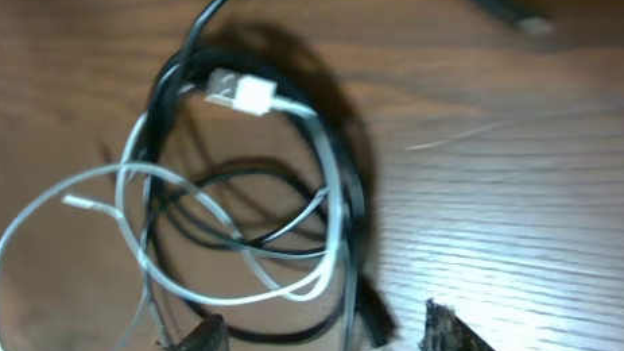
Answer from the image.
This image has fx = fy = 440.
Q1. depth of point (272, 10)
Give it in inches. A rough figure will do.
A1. 8 in

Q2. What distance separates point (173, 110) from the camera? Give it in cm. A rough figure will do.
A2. 24 cm

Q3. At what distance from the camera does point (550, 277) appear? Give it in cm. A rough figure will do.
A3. 16 cm

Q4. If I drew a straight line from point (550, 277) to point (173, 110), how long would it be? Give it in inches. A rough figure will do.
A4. 8 in

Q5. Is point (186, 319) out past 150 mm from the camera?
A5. Yes

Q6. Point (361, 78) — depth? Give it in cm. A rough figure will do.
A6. 18 cm

